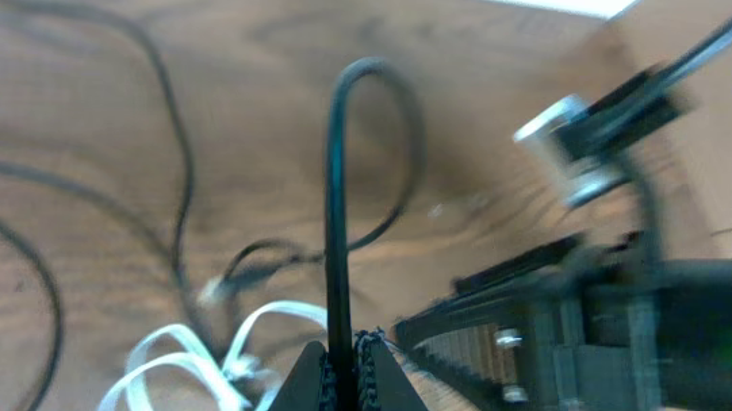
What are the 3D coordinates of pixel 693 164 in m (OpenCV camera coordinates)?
(0.538, -0.068, 0.744)

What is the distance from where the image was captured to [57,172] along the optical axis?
0.309 m

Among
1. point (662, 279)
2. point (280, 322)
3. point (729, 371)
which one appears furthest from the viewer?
point (280, 322)

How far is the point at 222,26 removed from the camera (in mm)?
419

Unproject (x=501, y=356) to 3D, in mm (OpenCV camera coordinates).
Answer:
(51, 57, 167)

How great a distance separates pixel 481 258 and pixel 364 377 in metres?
0.423

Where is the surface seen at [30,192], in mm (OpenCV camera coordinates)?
(-237, -9, 297)

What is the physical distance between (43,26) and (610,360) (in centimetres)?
43.4

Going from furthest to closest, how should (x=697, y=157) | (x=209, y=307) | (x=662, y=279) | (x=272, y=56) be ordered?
1. (x=697, y=157)
2. (x=272, y=56)
3. (x=209, y=307)
4. (x=662, y=279)

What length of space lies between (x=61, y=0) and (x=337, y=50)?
0.257 metres

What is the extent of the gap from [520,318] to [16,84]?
0.377m

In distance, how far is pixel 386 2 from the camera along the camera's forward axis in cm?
54.7

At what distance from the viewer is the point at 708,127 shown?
719 mm

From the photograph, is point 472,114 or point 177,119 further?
point 472,114

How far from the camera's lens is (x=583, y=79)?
0.714 m

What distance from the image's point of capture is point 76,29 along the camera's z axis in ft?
1.148

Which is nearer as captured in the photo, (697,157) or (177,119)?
(177,119)

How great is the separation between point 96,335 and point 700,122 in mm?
872

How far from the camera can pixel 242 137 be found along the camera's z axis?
0.391 m

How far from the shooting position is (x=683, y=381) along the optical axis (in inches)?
6.11

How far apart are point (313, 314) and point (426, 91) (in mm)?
302

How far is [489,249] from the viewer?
0.492m

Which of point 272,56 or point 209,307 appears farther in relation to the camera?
point 272,56
